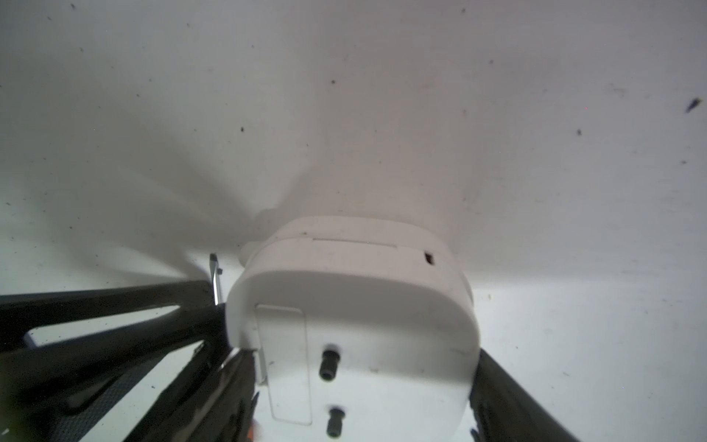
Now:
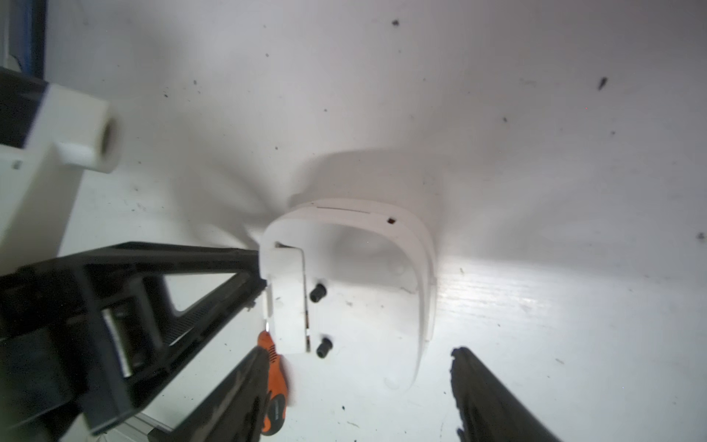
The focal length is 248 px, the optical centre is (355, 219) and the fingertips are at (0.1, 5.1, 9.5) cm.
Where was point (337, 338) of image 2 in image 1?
[353, 407]
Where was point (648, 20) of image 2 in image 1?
out of view
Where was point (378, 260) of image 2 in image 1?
[422, 319]
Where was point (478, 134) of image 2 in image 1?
[542, 145]
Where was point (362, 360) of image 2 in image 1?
[387, 431]
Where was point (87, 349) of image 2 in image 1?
out of view
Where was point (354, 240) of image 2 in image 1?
[388, 296]
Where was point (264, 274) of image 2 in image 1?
[235, 339]
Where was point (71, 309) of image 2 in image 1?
out of view
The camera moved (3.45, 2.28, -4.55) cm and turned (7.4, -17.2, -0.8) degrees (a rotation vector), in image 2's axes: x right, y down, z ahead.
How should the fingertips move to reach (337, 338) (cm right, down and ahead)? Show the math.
Same point in image 1: (353, 407)
Lens distortion: small
Corrected for the turn = (353, 407) rotated by (-7.4, 17.2, 0.8) degrees = (431, 474)
Disparity in y = 474 - 338 = 136 px
Pixels from centre = 474 - 219 = 255 px
Depth = (focal length · move down - pixels from centre · move ahead) / disparity = (248 · 2.28 - 255 · (-4.55)) / 136 = (565.44 - (-1160.25)) / 136 = 1725.69 / 136 = 12.7 cm
Right of the camera ≈ -0.9 cm
Down from the camera ≈ 5.6 cm
From the fingertips = (right, down, depth) - fingertips = (-0.9, 5.6, 12.7) - (0.1, 5.1, 9.5) = (-1.0, 0.5, 3.2) cm
Would closing now pinch that exact spot? no
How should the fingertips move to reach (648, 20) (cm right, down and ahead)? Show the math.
Same point in image 1: out of view, so can't triangulate
Depth ≈ 8.5 cm
Right of the camera ≈ 10.1 cm
Down from the camera ≈ -6.4 cm
From the fingertips = (right, down, depth) - fingertips = (10.1, -6.4, 8.5) - (0.1, 5.1, 9.5) = (10.0, -11.5, -1.0) cm
Would closing now pinch that exact spot? no
